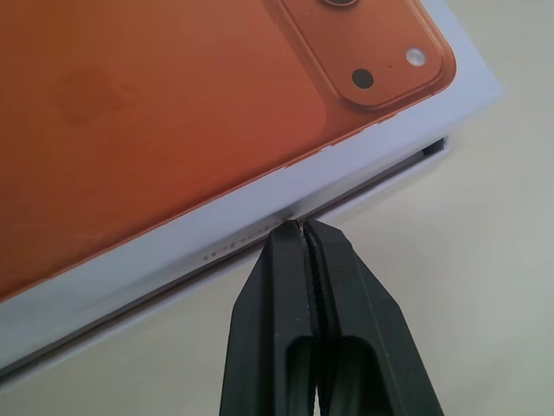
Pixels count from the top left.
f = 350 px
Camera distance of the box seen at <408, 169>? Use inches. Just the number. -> 5.0
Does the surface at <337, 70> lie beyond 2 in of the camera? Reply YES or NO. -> YES
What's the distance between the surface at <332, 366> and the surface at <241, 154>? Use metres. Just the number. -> 0.052
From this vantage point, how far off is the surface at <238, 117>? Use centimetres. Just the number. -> 8.8
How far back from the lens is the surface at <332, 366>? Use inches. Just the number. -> 2.4
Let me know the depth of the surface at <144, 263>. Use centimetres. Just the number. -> 7.8
